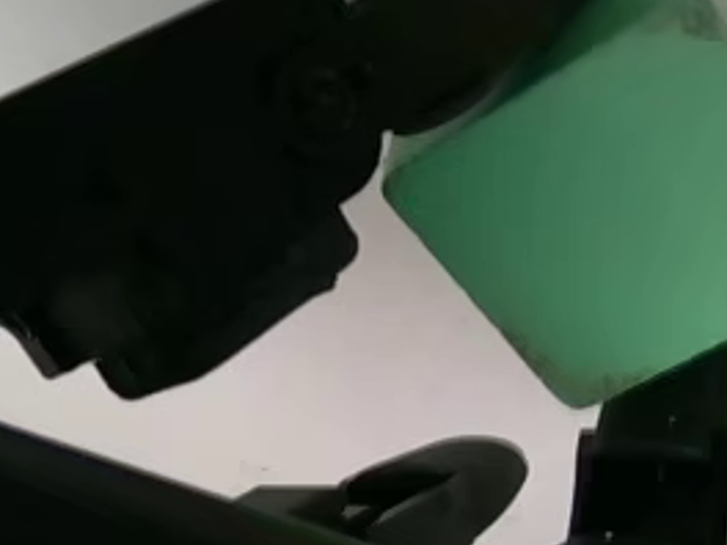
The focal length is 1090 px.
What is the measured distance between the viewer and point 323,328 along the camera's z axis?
1.210 ft

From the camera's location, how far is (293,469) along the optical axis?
0.441 m

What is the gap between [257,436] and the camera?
1.382 ft

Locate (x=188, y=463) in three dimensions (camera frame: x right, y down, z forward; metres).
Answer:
(-0.069, 0.077, 0.437)

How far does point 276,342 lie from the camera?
0.373m

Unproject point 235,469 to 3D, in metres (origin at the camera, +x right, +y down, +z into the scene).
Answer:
(-0.051, 0.080, 0.440)

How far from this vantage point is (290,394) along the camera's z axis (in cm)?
39.9

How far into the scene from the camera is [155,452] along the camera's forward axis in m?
0.429

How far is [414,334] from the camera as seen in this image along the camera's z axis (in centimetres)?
37.5

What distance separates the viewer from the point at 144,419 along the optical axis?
0.413 m

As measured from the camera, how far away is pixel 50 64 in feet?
0.913
